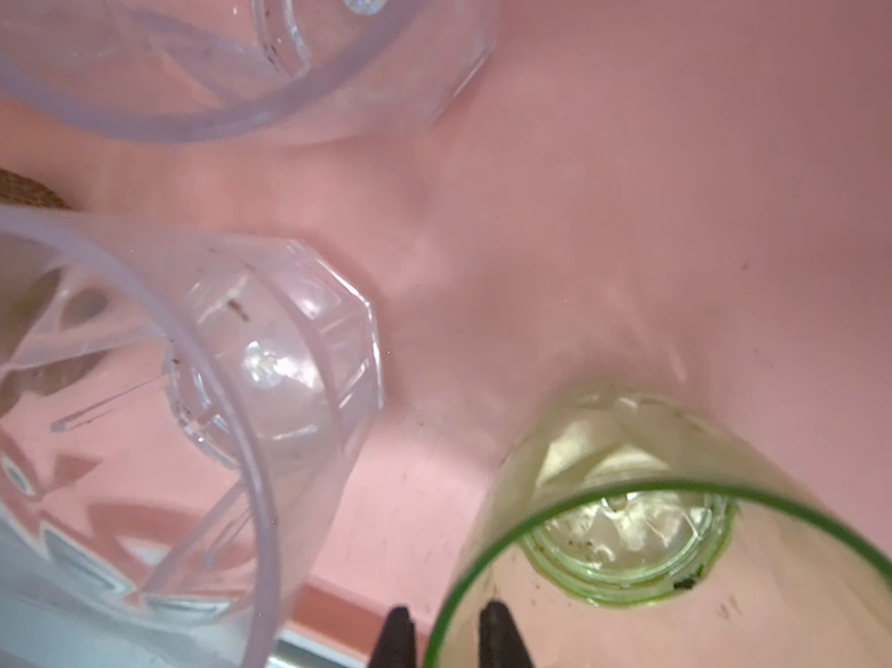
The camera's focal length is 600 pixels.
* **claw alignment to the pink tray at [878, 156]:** 10 cm to the right and 5 cm up.
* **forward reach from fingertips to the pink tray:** 7 cm.
